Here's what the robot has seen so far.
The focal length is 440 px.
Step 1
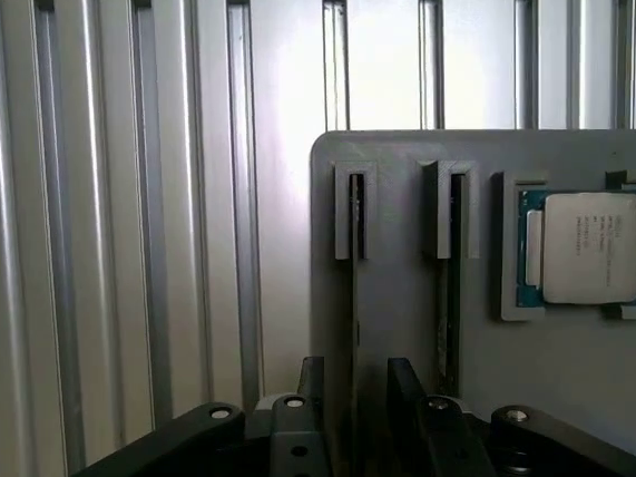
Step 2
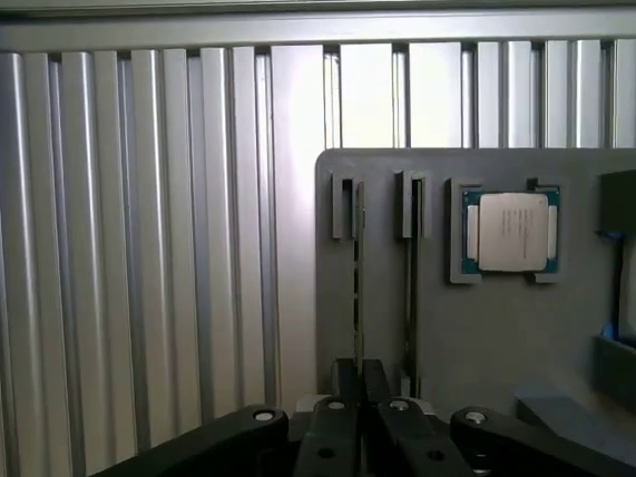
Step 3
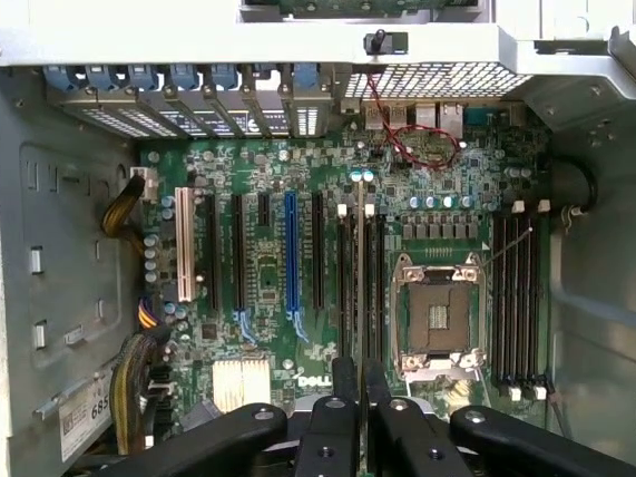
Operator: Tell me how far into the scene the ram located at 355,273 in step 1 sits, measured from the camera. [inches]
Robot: Around 6.2 in.
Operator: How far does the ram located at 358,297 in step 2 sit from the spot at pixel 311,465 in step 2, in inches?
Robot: 6.8 in or so.
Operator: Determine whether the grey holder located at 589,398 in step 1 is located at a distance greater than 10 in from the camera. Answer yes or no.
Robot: no
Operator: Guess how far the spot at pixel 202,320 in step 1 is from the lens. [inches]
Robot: Roughly 7.4 in.
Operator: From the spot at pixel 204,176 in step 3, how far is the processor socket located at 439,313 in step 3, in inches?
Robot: They're about 8.5 in apart.
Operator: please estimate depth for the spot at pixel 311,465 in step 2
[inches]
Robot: Estimated at 3.1 in.
